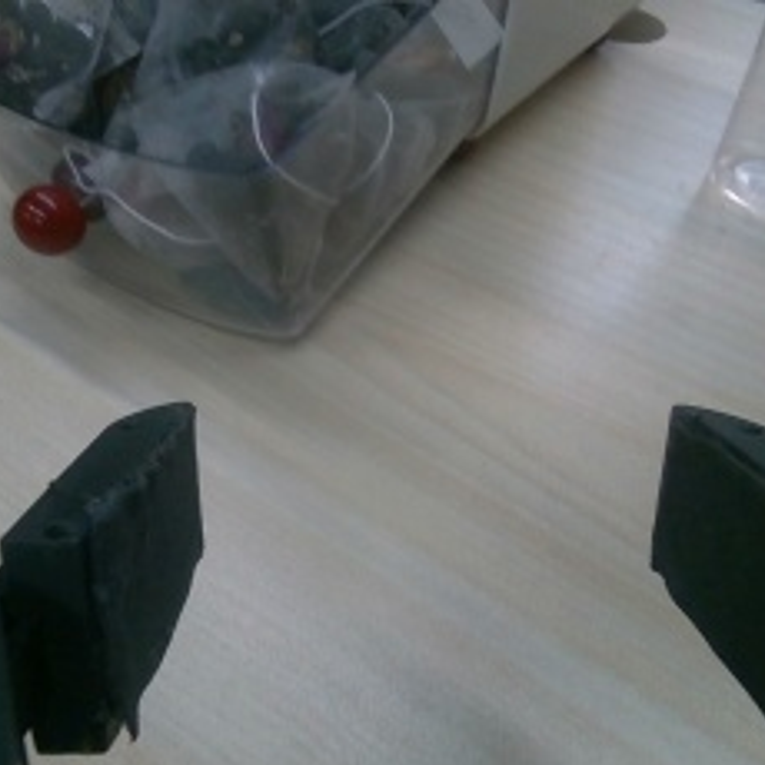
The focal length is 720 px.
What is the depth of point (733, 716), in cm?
14.4
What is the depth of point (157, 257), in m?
0.184
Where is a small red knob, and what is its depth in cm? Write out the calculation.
Pixel: (51, 221)
Opposite edges: (14, 219), (84, 219)
Apparent span = 84 − 14 = 70 px
Physical span ≈ 1.6 cm
Distance from the camera = focal length × physical span ÷ apparent span = 720 × 1.6 ÷ 70 = 16.5 cm
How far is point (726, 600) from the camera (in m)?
0.083
